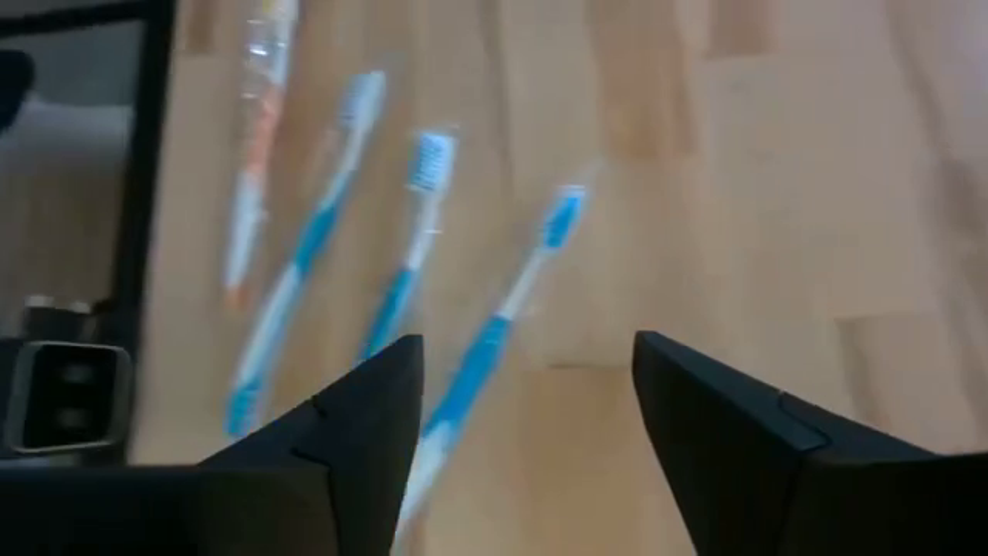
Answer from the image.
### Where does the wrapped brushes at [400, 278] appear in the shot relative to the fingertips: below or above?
Above

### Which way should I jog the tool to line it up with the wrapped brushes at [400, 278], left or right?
Left

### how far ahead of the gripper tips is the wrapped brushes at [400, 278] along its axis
11.7 centimeters

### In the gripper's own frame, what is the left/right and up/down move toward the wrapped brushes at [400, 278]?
Left by 5.2 centimeters; down by 2.7 centimeters

